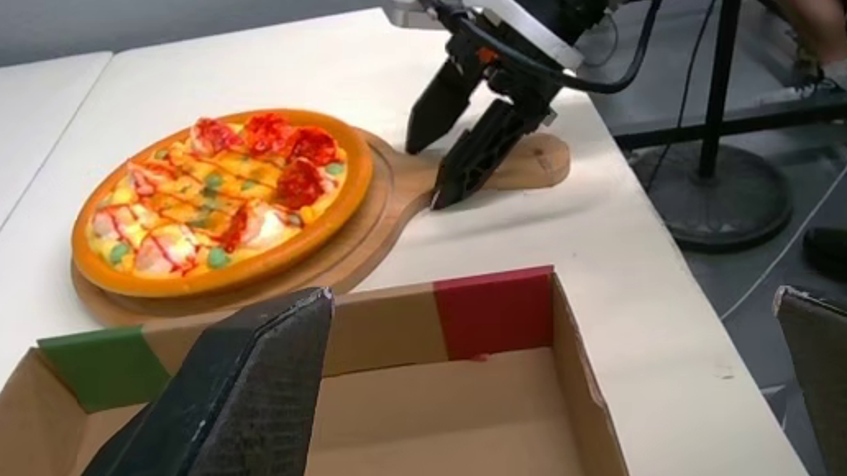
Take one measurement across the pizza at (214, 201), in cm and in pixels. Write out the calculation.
True size ≈ 16.1 cm
Edges: (82, 271), (351, 130)
Size in the image = √((351 − 82)² + (271 − 130)²) = 304 px
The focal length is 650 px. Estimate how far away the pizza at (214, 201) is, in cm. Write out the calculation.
Depth = focal length × true size / size in the image = 650 × 16.1 / 304 = 34.4 cm
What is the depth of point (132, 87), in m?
0.538
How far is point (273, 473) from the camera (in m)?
0.076
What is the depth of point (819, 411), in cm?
9.1
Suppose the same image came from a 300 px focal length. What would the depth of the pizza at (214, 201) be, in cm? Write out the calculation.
Depth = focal length × true size / size in the image = 300 × 16.1 / 304 = 15.9 cm
